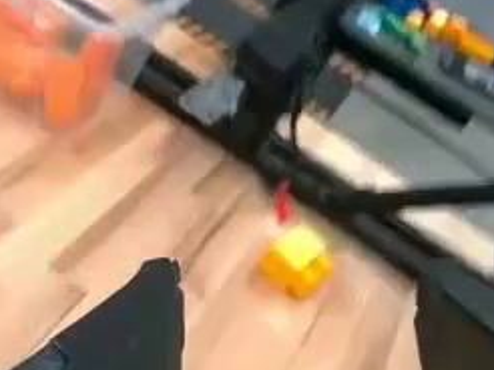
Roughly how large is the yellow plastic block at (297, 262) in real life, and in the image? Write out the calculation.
Real size ≈ 7.0 cm
Edges: (277, 287), (319, 236)
Size in pixels = √((319 - 277)² + (287 - 236)²) = 66 px
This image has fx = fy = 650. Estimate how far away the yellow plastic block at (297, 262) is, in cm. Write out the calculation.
Distance = focal length · real size / size in pixels = 650 · 7.0 / 66 = 68.9 cm
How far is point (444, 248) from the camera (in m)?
0.795
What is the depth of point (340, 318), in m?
0.658
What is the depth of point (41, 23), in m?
0.613
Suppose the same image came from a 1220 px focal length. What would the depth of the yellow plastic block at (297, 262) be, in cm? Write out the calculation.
Distance = focal length · real size / size in pixels = 1220 · 7.0 / 66 = 129.4 cm
